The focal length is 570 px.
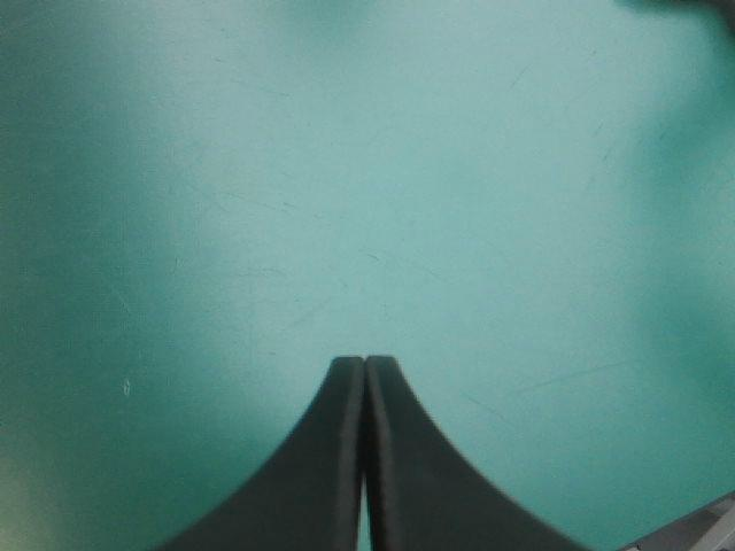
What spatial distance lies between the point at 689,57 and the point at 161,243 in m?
0.407

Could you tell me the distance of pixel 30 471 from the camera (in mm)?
275

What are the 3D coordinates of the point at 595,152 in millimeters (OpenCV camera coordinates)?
(160, -66, 394)

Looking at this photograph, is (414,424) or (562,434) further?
(562,434)

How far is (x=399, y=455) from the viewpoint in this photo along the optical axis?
0.079 meters

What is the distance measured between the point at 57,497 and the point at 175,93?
0.755 feet

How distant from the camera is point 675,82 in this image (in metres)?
0.427

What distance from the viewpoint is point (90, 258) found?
31.2cm

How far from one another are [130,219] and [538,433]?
0.261m

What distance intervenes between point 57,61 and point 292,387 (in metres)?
0.241

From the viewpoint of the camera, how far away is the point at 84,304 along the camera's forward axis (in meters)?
0.304

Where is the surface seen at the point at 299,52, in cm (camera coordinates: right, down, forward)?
(-4.2, -13.0, 37.8)

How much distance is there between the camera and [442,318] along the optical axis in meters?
0.336

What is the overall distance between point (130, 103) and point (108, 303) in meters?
0.123

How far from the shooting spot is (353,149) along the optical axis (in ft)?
1.187

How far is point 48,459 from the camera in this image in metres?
0.278

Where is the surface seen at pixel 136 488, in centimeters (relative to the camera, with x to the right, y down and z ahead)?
(-11.1, 11.8, 28.1)

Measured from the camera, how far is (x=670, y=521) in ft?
1.054

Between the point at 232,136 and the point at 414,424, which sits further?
the point at 232,136

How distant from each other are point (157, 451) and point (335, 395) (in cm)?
22.9
